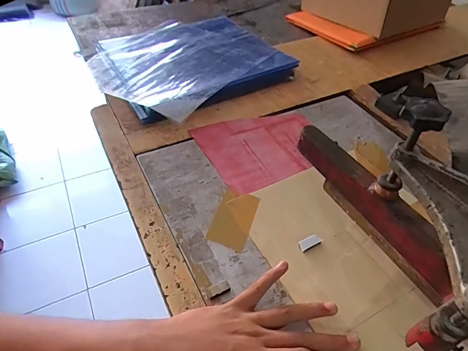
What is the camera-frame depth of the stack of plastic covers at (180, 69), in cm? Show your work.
Opposite edges: (88, 65), (298, 60)
True size parallel to the image plane ≈ 41.3 cm
Size in the image = √((298 − 88)² + (65 − 60)²) = 210 px
Focal length ≈ 340 px
Distance = focal length × true size ÷ size in the image = 340 × 41.3 ÷ 210 = 66.9 cm
